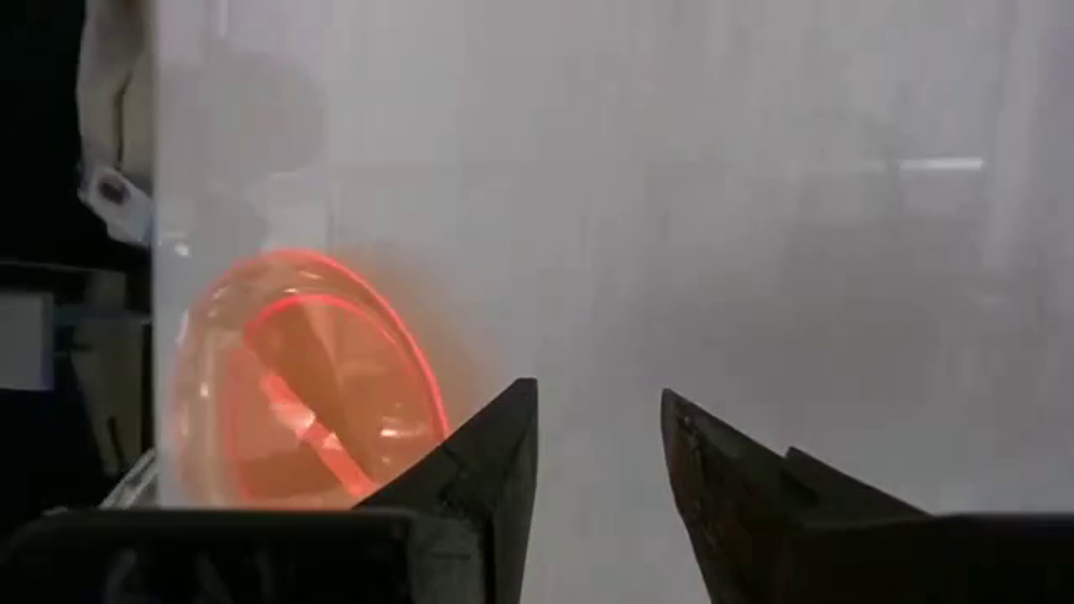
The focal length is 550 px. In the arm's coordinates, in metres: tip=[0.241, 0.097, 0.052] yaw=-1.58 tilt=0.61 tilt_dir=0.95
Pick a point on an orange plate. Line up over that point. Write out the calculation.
Orange plate: pixel (311, 386)
Spot straight below the gripper: (674, 364)
Gap right in the image ≈ -0.157 m
Gap up in the image ≈ -0.020 m
Image right, in the arm's axes = (cos(yaw), sin(yaw)) = (cos(-1.58), sin(-1.58)) = (-0.009, -1.000)
Image up, in the arm's axes = (-sin(yaw), cos(yaw)) = (1.000, -0.009)
Move = gap right * image right + gap up * image up = -0.157 * (-0.009, -1.000) + (-0.020) * (1.000, -0.009) = (-0.019, 0.157) m
Goal = tip + move = (0.241, 0.097) + (-0.019, 0.157) = (0.222, 0.254) m
Length of the move = sqrt((-0.019)^2 + 0.157^2) = 0.158 m
Lined up already (within 0.02 m)? 0.158 >= 0.02, so no
